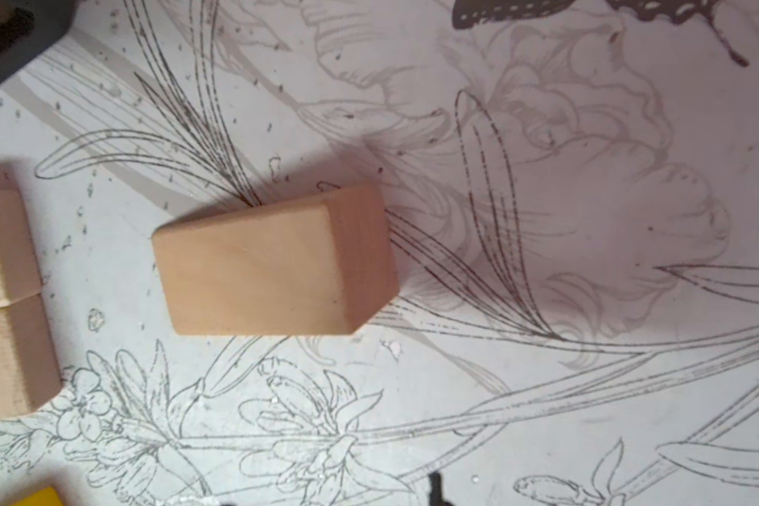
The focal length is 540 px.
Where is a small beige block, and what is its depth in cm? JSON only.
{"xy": [278, 269], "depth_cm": 13.0}
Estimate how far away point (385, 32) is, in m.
0.136
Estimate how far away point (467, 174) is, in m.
0.139
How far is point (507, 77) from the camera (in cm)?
13.4
